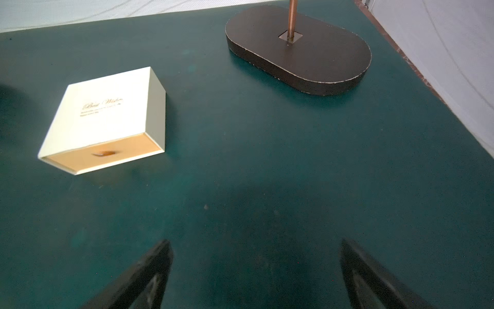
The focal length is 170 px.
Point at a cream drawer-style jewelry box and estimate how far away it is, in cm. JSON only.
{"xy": [107, 128], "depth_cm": 16.8}
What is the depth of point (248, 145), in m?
0.194
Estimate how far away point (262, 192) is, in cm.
16.8
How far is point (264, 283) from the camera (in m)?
0.133
